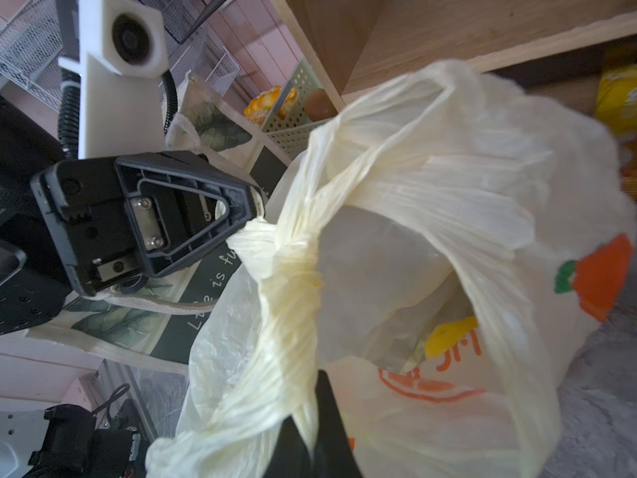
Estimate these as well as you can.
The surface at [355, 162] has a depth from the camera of 0.079 m.
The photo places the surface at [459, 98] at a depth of 0.082 m.
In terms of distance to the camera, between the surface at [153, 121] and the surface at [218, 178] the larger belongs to the surface at [153, 121].
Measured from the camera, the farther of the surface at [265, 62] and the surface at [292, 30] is the surface at [265, 62].
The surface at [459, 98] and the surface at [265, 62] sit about 0.726 m from each other.
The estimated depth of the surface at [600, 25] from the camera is 0.132 m.
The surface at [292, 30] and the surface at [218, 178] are 0.140 m apart.
